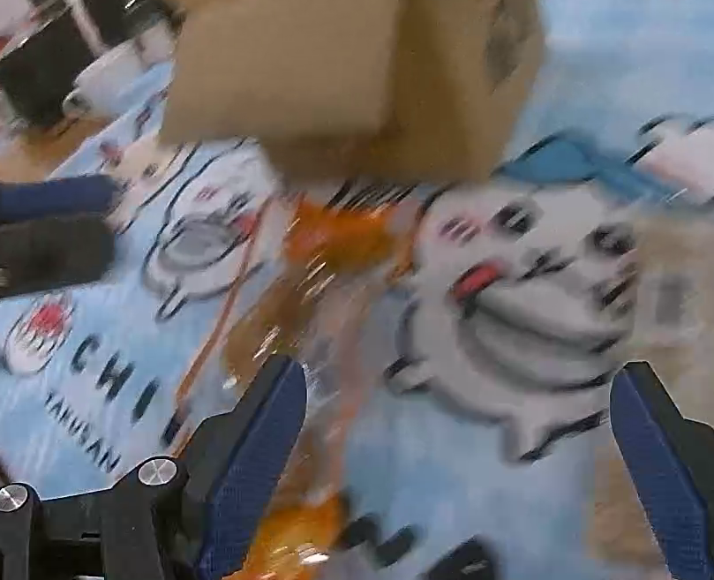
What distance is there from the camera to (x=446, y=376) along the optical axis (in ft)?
0.612

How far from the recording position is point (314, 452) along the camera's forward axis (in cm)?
18.0

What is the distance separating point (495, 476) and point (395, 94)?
6.21 inches

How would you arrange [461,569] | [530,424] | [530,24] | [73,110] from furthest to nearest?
[73,110], [530,24], [530,424], [461,569]

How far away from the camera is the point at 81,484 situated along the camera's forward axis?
0.705 feet

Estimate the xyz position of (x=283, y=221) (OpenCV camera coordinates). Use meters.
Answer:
(-0.040, -0.036, 0.288)

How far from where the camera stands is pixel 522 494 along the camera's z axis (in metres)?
0.147

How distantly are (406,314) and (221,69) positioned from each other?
0.428 feet

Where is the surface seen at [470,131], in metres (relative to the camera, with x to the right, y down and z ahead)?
(0.048, -0.068, 0.223)

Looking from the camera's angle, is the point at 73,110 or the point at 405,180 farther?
the point at 73,110

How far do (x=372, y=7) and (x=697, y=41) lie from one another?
232mm

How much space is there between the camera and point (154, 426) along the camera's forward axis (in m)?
0.222

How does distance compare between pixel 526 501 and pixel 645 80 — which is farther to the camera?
pixel 645 80

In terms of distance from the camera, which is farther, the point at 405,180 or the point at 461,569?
the point at 405,180

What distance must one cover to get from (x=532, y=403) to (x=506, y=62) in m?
0.172

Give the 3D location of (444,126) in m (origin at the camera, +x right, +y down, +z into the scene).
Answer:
(0.037, -0.071, 0.226)

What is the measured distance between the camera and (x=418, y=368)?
0.193m

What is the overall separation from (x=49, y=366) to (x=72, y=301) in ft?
0.170

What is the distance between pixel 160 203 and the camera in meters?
0.363

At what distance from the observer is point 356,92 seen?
0.572ft

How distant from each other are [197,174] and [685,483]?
1.179 feet

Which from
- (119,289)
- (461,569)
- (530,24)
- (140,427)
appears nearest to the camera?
(461,569)

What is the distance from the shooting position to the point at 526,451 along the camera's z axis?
15.6 cm
